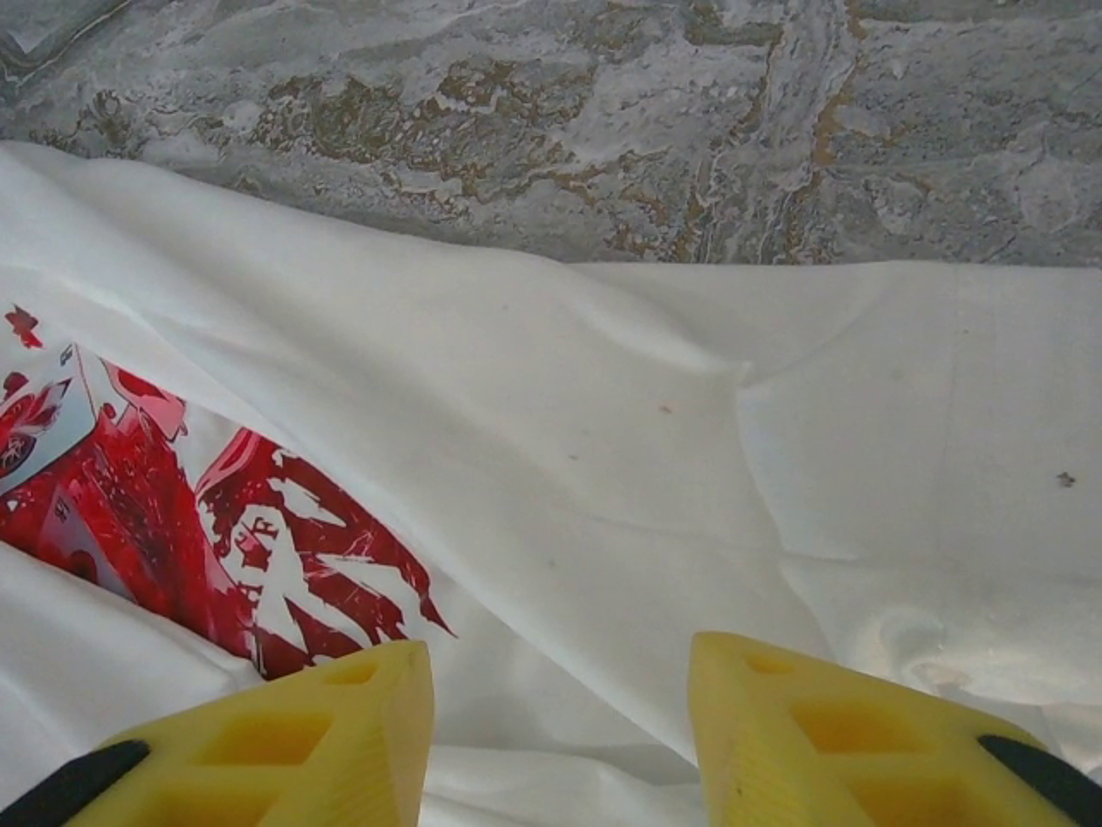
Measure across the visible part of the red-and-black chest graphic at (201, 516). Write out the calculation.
Real span ≈ 7.0 cm
Edges: (151, 611), (249, 429)
Apparent span = √((249 - 151)² + (611 - 429)²) = 207 px
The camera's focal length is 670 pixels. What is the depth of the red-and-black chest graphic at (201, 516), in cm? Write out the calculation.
Depth = focal length · real span / apparent span = 670 · 7.0 / 207 = 22.7 cm
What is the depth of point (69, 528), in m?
0.23
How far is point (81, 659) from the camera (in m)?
0.22
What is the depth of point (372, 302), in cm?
19.2
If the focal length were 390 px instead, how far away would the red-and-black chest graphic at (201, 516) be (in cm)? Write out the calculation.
Depth = focal length · real span / apparent span = 390 · 7.0 / 207 = 13.2 cm
